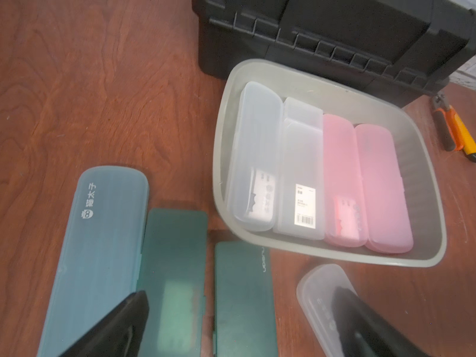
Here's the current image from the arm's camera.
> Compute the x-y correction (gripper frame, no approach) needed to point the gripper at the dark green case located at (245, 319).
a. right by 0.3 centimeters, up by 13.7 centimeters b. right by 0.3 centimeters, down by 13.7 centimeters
b.
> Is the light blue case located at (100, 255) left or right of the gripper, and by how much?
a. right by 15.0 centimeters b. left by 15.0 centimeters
b.
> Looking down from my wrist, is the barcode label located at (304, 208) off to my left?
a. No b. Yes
a.
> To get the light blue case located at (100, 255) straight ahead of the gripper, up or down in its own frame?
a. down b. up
a.
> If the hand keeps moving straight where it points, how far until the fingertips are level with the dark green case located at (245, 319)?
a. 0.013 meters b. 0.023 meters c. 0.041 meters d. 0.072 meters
d.
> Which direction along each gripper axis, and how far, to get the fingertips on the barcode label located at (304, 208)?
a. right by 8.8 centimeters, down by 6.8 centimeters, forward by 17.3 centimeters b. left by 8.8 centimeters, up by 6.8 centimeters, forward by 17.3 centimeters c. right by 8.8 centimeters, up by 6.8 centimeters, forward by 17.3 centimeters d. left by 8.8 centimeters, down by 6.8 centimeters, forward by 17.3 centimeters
a.
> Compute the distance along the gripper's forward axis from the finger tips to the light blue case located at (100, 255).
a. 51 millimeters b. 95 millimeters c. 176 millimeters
b.
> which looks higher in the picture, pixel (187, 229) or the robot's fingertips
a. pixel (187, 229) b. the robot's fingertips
a.
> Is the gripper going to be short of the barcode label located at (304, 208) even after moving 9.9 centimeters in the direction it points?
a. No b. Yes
b.
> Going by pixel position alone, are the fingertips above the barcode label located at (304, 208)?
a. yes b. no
b.
